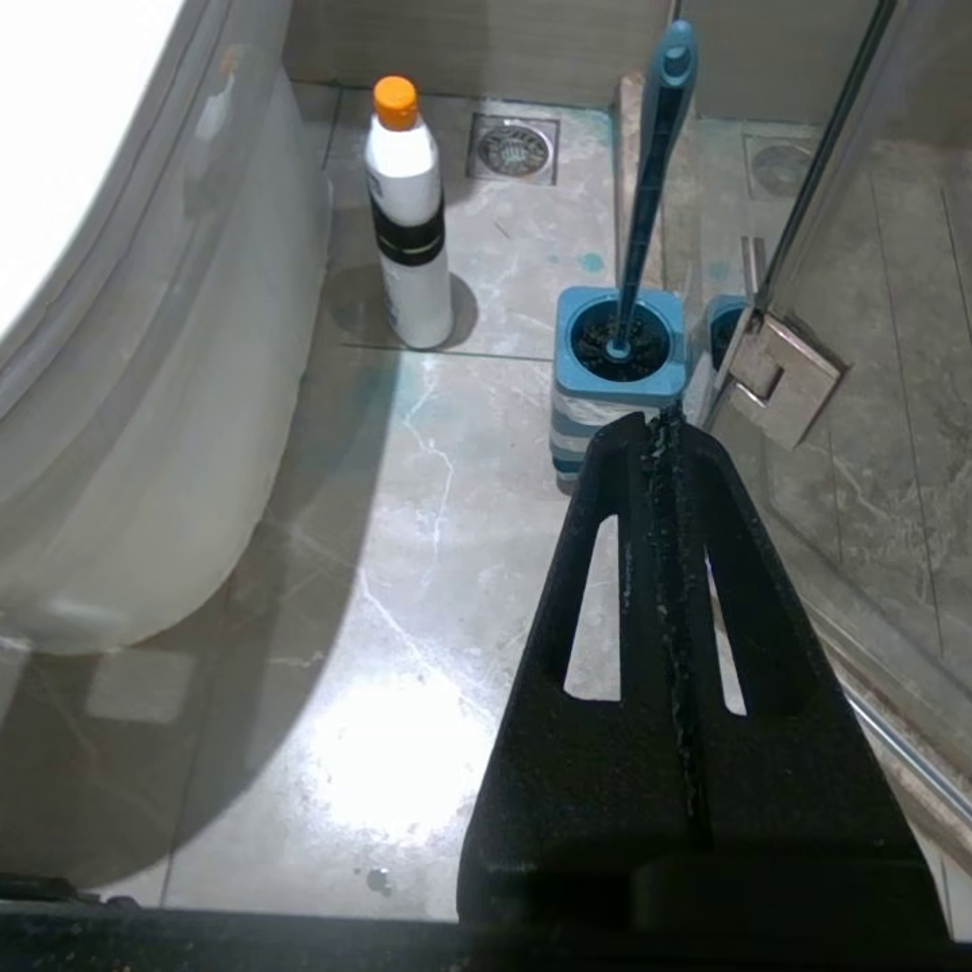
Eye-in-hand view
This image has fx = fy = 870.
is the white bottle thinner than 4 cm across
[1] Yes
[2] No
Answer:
[2]
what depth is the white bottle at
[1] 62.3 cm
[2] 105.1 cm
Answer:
[1]
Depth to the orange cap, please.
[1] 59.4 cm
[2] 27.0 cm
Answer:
[1]
